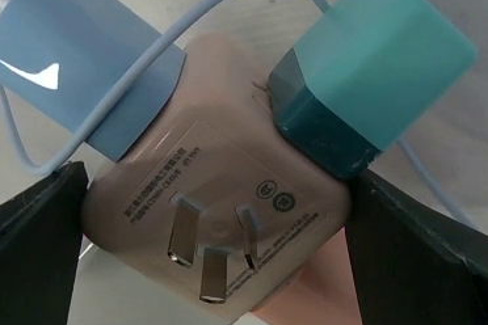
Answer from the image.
**i wonder if the teal plug is wider than 1 inch
True or false?**
true

**What is the depth value of the teal plug?**
4.5 inches

